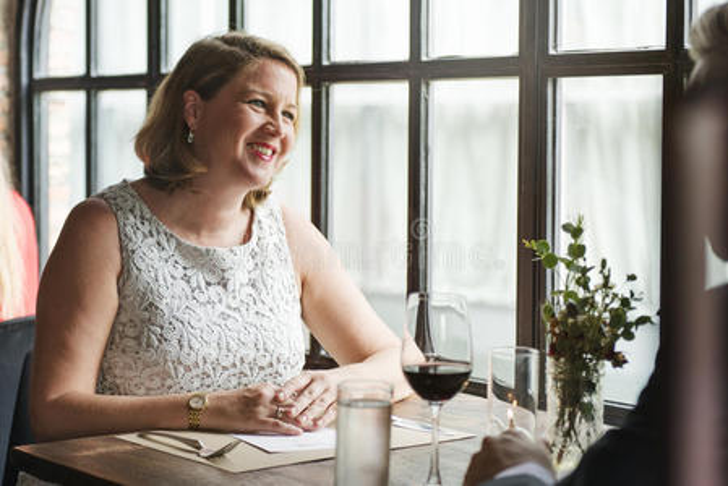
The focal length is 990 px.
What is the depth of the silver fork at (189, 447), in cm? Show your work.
Endpoints: (137, 435), (239, 444)
Actual size ≈ 17.8 cm
Apparent size = √((239 - 137)² + (444 - 435)²) = 102 px
Depth = focal length · actual size / apparent size = 990 · 17.8 / 102 = 172.8 cm
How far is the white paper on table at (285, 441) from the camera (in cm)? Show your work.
Endpoints: (235, 437), (334, 430)
Actual size ≈ 18.0 cm
Apparent size = √((334 - 235)² + (437 - 430)²) = 99 px
Depth = focal length · actual size / apparent size = 990 · 18.0 / 99 = 180.0 cm
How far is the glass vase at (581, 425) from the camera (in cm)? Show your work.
Endpoints: (601, 363), (559, 476)
Actual size ≈ 19.4 cm
Apparent size = √((601 - 559)² + (476 - 363)²) = 121 px
Depth = focal length · actual size / apparent size = 990 · 19.4 / 121 = 158.7 cm
